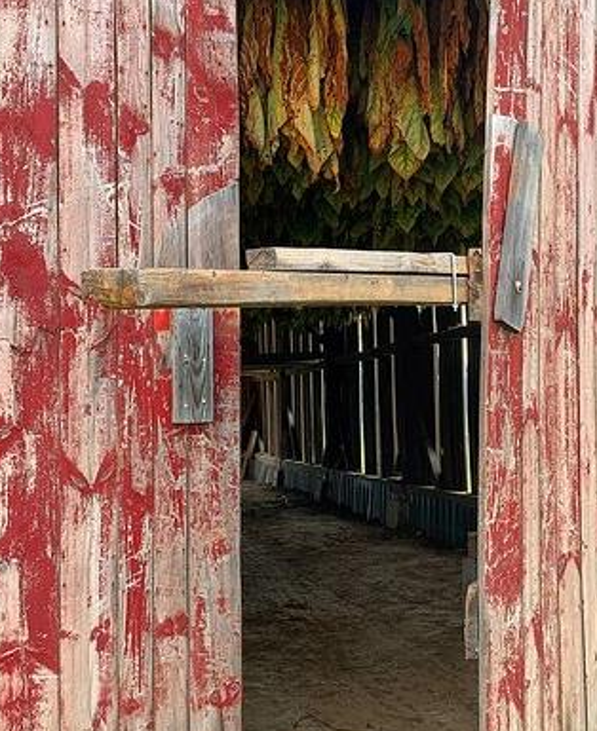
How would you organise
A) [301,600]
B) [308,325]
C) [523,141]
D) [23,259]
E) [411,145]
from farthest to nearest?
[308,325] → [301,600] → [411,145] → [23,259] → [523,141]

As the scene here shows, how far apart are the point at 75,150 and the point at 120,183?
0.63 ft

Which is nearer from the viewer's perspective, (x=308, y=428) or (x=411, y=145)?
(x=411, y=145)

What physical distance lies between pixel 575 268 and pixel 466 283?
1.92 feet

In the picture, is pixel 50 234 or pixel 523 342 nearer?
pixel 523 342

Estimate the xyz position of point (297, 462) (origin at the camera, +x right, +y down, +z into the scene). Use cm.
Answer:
(-1, 135, 1632)

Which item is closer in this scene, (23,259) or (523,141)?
(523,141)

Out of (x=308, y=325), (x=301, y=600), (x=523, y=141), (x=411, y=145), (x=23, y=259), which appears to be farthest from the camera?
(x=308, y=325)

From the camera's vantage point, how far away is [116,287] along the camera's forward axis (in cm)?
323

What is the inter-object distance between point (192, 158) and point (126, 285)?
114 cm

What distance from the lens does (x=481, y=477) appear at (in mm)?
3286

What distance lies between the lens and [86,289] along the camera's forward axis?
3.31 m

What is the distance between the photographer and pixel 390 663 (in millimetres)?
6279

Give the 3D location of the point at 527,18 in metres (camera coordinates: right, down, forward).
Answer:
(0.69, -1.04, 3.47)

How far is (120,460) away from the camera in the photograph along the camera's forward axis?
13.5 feet

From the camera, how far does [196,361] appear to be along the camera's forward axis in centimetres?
419

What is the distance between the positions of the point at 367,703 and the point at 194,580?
1.68 m

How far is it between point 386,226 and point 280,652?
285 cm

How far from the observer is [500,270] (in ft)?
10.9

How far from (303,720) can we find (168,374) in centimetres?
191

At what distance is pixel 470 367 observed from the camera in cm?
1091

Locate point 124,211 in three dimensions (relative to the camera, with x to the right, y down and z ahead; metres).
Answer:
(-0.62, -0.55, 4.14)

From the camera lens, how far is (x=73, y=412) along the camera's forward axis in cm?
408
